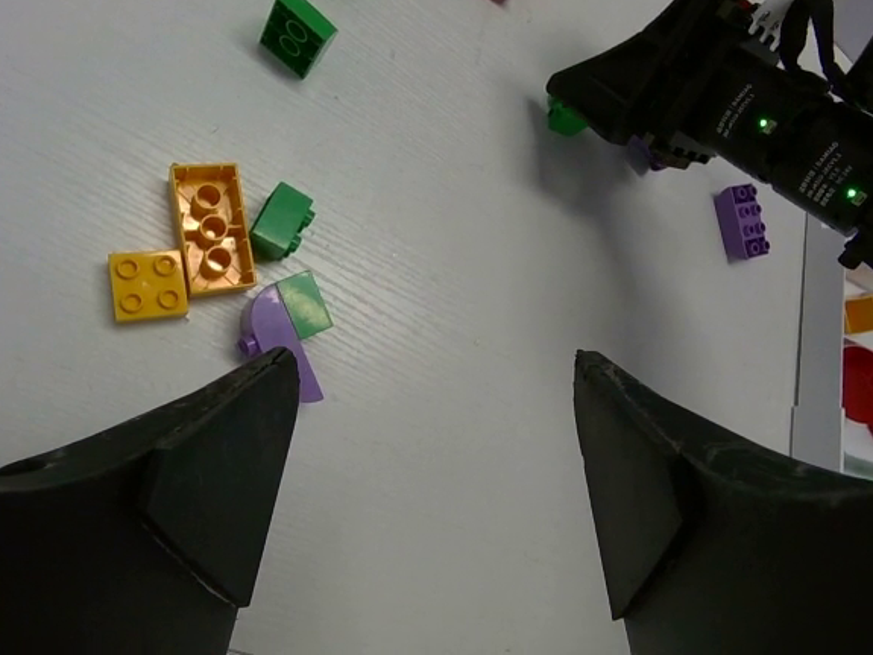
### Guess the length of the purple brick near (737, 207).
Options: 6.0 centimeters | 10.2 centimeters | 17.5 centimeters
6.0 centimeters

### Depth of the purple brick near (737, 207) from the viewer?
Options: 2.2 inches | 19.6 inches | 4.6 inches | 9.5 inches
19.6 inches

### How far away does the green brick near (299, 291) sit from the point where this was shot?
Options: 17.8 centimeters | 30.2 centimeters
30.2 centimeters

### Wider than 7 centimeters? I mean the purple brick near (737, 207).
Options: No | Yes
No

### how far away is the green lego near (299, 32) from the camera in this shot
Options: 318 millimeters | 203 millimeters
318 millimeters

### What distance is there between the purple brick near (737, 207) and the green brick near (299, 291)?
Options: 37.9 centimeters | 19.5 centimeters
37.9 centimeters

